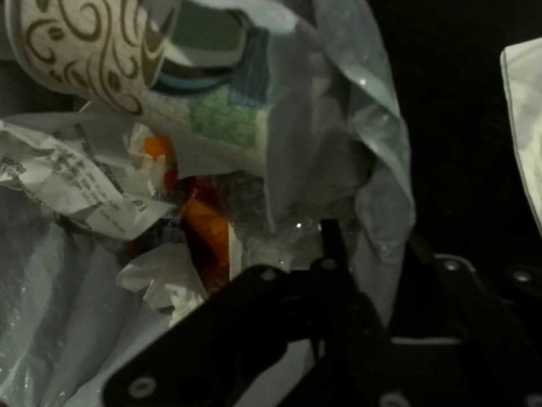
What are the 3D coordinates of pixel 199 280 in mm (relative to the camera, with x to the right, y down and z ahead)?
(-44, 47, 255)

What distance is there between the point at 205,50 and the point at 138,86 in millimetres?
34

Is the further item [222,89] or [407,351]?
[222,89]

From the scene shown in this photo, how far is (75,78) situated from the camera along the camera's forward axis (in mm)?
170

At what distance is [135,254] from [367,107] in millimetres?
241

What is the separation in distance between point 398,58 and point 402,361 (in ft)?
1.109

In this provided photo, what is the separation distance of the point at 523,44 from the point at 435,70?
0.067 metres

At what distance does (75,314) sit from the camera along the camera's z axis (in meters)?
0.283

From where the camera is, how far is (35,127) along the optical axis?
20.2cm

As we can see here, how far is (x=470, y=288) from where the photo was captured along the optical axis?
110 mm

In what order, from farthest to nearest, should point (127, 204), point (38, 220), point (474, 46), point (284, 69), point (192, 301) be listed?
point (474, 46)
point (38, 220)
point (192, 301)
point (127, 204)
point (284, 69)

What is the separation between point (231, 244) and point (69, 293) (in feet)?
0.433

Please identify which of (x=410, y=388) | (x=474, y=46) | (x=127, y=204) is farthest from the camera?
(x=474, y=46)

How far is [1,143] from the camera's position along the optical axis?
0.201 m

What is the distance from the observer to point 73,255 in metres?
0.305

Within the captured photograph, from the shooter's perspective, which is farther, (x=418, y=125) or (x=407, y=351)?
(x=418, y=125)

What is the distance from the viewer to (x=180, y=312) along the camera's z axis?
287mm

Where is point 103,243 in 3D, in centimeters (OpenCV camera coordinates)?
(-12.9, 3.1, 32.4)

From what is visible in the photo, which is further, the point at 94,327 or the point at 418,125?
the point at 418,125

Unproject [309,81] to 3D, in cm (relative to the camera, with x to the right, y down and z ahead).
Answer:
(1.3, -4.0, 13.5)

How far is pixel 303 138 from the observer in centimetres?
14.7

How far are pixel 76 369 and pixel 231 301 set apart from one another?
7.95 inches

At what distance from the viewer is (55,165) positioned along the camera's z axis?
20.6 cm
